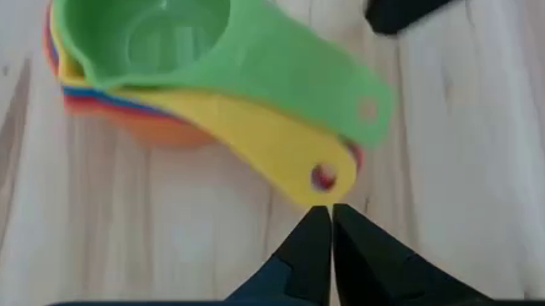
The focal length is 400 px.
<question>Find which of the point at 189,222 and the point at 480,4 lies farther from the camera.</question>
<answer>the point at 480,4</answer>
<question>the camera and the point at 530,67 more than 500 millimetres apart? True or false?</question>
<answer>false</answer>
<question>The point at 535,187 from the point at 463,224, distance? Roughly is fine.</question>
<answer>~49 millimetres</answer>
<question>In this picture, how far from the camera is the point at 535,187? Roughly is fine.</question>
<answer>~209 millimetres</answer>
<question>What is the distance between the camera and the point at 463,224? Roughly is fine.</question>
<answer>~202 millimetres</answer>
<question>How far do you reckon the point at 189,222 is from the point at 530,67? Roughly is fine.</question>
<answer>~217 millimetres</answer>
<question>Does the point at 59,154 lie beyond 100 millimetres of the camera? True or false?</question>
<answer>true</answer>
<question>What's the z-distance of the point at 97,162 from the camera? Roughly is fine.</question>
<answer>~204 millimetres</answer>
